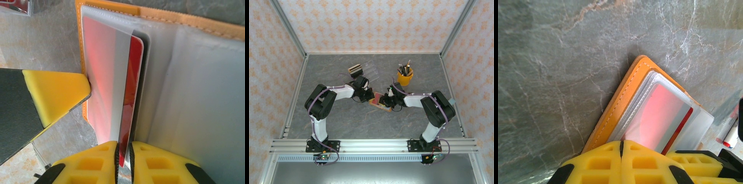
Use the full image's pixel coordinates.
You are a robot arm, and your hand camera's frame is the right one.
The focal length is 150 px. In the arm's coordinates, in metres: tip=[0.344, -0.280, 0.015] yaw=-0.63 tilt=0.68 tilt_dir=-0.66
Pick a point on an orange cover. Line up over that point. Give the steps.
Orange cover: pixel (620, 96)
Where the gripper would land: (612, 140)
Error right in the image ≈ 0.005 m
Error up in the image ≈ 0.034 m
Image right, in the arm's axes = (cos(yaw), sin(yaw)) = (cos(-0.63), sin(-0.63)) = (0.808, -0.589)
Image up, in the arm's axes = (-sin(yaw), cos(yaw)) = (0.589, 0.808)
Move = error right × image right + error up × image up = 0.005 × (0.808, -0.589) + 0.034 × (0.589, 0.808) = (0.024, 0.025) m
New position = tip + move = (0.344, -0.280) + (0.024, 0.025) = (0.368, -0.255) m
Distance to move = √(0.024² + 0.025²) = 0.035 m
Already lined up (within 0.02 m)? 0.035 ≥ 0.02, so no
